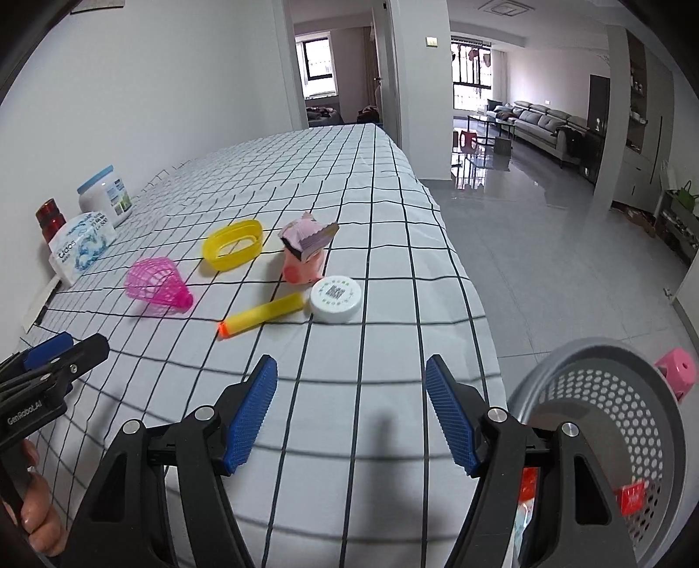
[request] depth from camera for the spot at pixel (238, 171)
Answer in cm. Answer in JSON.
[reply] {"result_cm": 54.1}
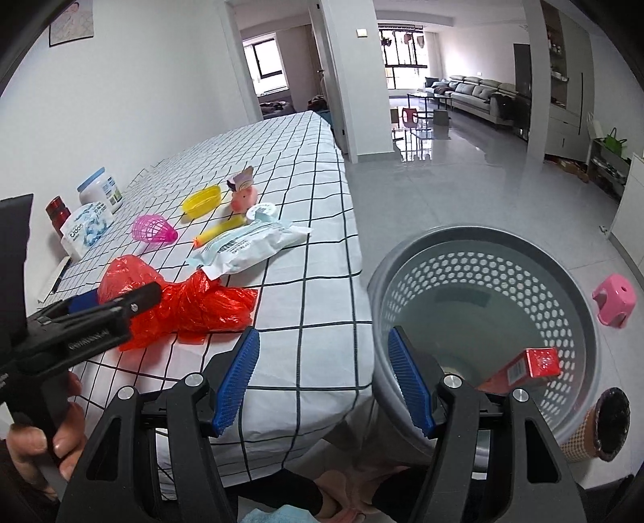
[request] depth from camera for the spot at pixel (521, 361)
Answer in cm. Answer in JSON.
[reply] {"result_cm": 18.9}
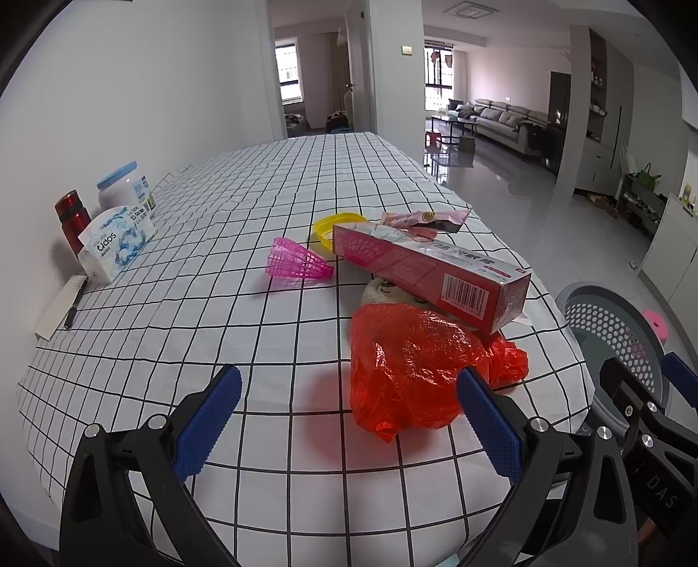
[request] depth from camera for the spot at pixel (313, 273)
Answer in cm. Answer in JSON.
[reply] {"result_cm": 28.8}
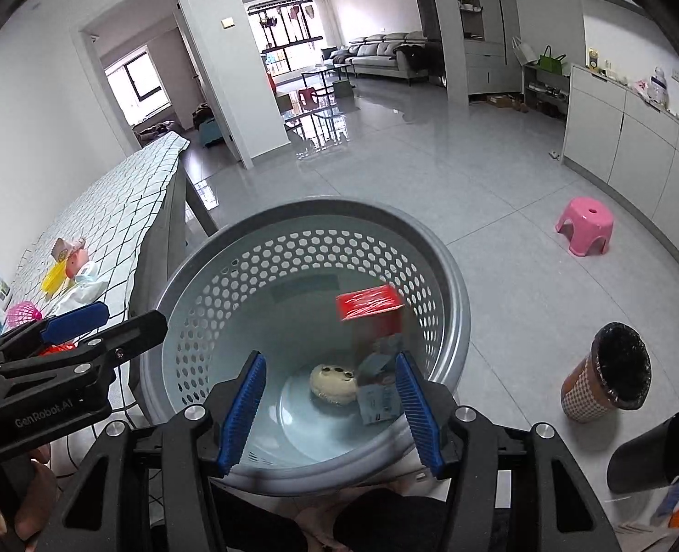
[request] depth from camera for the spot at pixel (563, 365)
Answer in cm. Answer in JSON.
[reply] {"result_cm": 72.4}
